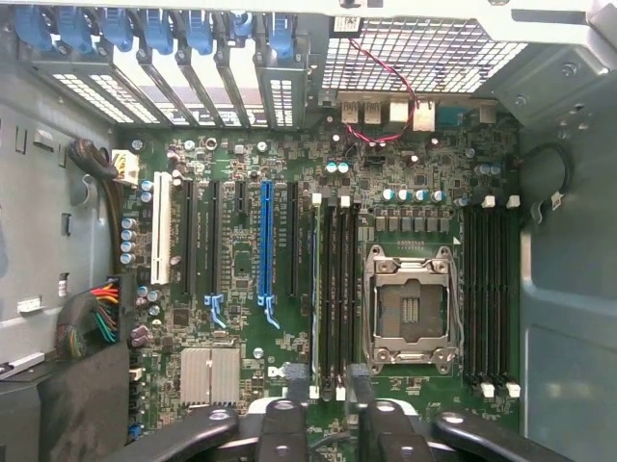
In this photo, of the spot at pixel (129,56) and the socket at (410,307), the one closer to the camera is the spot at pixel (129,56).
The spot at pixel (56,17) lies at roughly 18.3 cm from the camera.
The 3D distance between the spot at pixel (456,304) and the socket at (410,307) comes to 3.7 cm.
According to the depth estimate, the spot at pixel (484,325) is 30.7 cm from the camera.
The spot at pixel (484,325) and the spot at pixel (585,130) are 16.0 cm apart.
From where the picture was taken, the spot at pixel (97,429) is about 23.4 cm away.
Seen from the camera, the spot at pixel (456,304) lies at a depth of 30.5 cm.
